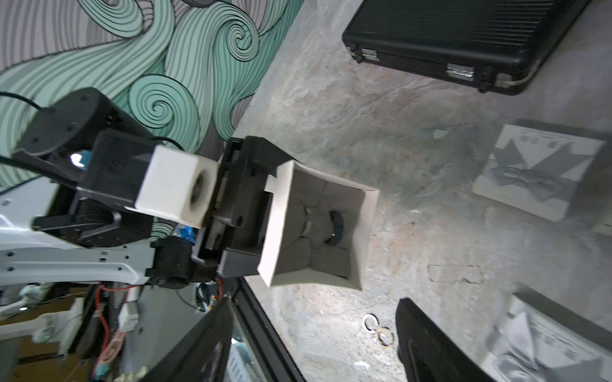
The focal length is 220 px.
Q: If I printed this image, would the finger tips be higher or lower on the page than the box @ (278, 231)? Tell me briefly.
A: The finger tips are lower in the image.
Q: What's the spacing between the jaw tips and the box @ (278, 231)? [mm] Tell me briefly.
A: The Euclidean distance from the gripper fingertips to the box @ (278, 231) is 58 mm.
